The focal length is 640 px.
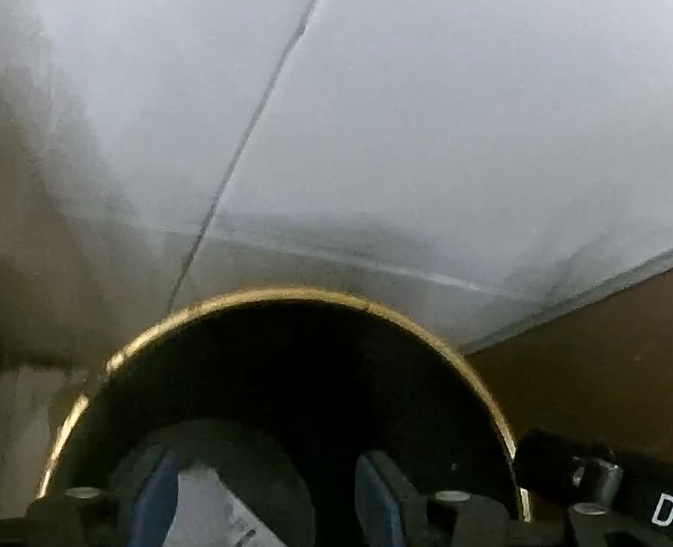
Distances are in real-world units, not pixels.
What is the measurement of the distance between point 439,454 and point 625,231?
14.8 centimetres

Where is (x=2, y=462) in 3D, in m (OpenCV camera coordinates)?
(-0.356, 0.203, 0.595)

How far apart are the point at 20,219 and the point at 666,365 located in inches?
13.92

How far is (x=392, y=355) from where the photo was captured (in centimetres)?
29.9

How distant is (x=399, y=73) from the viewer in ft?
0.67

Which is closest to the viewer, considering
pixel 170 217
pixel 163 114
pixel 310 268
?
pixel 163 114

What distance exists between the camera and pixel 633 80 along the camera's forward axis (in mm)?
195

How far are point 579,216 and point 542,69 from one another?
108 millimetres

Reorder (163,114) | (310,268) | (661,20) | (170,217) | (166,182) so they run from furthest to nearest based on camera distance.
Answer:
(310,268) > (170,217) > (166,182) > (163,114) > (661,20)

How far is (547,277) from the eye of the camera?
0.35m

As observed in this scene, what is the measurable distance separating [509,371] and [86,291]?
0.995ft

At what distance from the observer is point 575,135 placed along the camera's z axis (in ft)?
0.75

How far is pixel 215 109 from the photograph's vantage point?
0.23m

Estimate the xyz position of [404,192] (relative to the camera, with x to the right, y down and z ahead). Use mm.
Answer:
(30, -36, 279)

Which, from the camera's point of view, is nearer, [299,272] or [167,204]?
[167,204]

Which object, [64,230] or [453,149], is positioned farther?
[64,230]

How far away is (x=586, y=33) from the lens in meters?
0.18

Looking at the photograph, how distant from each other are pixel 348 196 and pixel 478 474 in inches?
5.88

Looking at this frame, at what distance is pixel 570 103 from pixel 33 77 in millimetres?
193

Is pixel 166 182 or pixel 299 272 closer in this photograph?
pixel 166 182

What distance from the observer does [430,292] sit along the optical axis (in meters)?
0.39

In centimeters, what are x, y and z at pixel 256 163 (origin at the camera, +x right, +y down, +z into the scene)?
(-3.3, -4.6, 26.3)

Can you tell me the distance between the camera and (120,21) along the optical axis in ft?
0.60
